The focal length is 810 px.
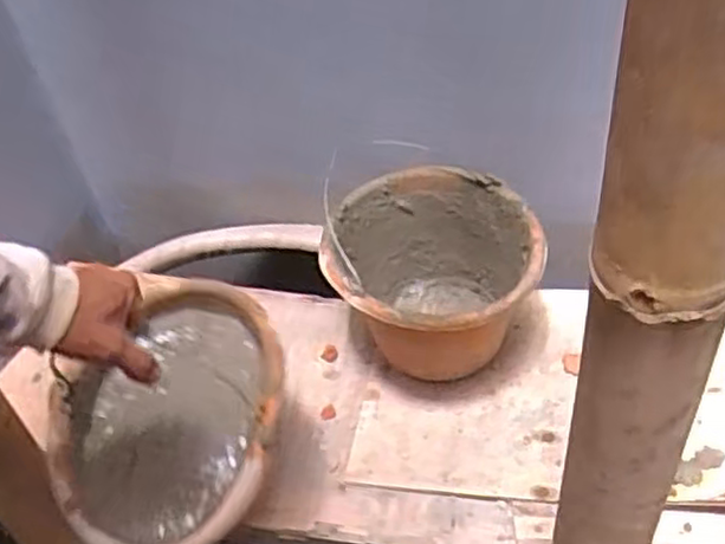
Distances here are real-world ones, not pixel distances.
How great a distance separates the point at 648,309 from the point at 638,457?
0.131 m

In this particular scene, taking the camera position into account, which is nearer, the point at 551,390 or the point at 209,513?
the point at 209,513

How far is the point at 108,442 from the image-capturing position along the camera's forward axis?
775 mm

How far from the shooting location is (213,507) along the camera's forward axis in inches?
28.21

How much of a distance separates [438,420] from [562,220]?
1.202 feet

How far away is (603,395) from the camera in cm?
42.3

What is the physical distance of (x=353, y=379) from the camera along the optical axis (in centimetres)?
99.8

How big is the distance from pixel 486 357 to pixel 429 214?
0.190 m

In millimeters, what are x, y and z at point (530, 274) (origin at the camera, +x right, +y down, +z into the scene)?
(176, 3, 841)

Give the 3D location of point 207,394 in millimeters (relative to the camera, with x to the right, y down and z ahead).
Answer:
(-151, 120, 793)

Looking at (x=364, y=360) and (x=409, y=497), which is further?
(x=364, y=360)

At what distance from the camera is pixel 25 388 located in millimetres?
1007

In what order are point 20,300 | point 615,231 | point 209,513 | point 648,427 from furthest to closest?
point 209,513, point 20,300, point 648,427, point 615,231

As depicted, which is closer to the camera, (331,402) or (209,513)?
(209,513)

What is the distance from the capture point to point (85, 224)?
1.169m

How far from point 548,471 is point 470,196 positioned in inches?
12.86

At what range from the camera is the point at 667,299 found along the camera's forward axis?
36.1 cm

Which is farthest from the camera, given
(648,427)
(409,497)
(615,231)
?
(409,497)

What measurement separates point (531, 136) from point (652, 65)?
0.785 meters

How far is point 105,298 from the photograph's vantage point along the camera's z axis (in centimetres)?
58.1

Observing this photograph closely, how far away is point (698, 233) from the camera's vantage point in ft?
1.100

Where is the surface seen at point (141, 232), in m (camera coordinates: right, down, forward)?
(-0.318, -0.057, 1.165)

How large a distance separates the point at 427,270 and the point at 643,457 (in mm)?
600
